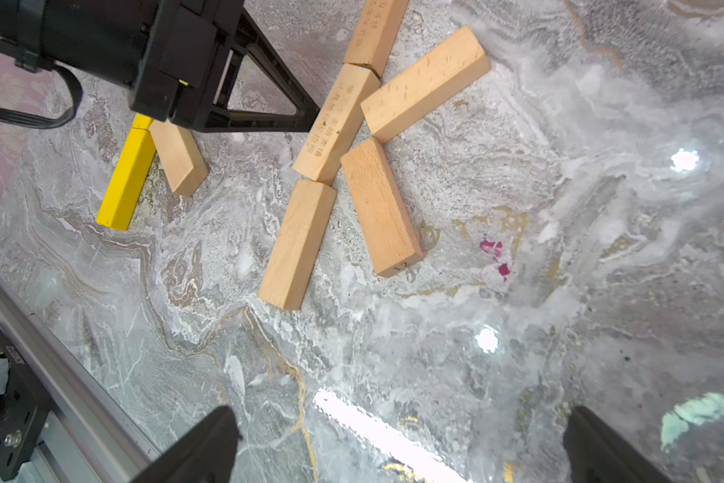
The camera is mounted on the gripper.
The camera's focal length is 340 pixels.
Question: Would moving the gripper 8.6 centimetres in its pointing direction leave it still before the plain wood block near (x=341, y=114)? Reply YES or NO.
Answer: YES

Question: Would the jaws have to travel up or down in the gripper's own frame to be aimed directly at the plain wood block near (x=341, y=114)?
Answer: Shift up.

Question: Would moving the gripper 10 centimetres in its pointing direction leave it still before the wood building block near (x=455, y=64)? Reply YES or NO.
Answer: YES

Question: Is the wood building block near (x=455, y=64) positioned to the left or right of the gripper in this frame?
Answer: Easy: right.

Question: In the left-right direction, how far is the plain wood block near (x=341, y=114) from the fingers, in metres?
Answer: About 0.037 metres left, I think.

